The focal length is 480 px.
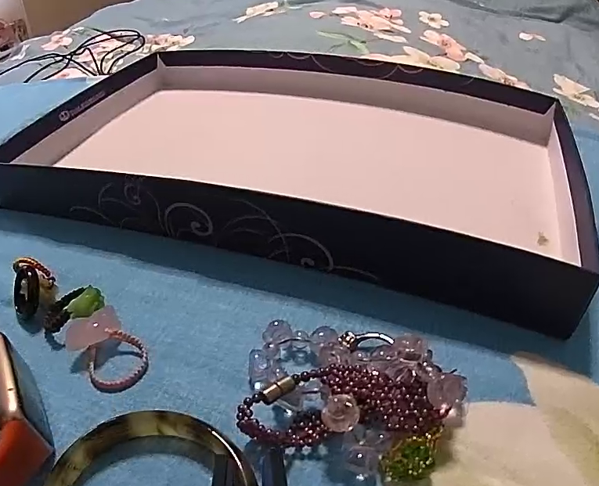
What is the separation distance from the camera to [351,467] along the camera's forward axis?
0.375 ft

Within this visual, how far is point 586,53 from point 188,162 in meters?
1.048

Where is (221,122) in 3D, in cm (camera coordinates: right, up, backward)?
(-4.7, 7.8, -29.9)

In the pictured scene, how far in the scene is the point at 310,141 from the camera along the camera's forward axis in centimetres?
27.1

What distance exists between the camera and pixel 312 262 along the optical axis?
0.598 feet

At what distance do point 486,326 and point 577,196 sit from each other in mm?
86

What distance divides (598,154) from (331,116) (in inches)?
6.92

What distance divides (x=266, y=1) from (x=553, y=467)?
3.336 feet

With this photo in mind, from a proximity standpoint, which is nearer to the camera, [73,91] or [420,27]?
[73,91]

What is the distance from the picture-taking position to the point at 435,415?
4.78 inches

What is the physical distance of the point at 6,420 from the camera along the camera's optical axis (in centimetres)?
10.8

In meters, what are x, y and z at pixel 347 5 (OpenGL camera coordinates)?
(0.094, 0.433, -0.793)

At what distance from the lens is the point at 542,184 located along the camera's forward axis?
0.241 metres

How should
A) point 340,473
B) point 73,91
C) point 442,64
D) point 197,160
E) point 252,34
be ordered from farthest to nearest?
1. point 252,34
2. point 442,64
3. point 73,91
4. point 197,160
5. point 340,473

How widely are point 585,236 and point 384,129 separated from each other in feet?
0.475

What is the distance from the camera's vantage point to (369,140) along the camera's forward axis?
27.2cm

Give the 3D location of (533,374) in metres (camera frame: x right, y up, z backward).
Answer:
(0.079, -0.039, -0.143)

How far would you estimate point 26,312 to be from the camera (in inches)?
6.59

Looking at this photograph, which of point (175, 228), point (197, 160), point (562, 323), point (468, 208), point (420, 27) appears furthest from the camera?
point (420, 27)

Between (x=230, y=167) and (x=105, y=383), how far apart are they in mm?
141

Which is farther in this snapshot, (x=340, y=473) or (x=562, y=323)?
(x=562, y=323)

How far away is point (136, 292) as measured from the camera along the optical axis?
7.02 inches
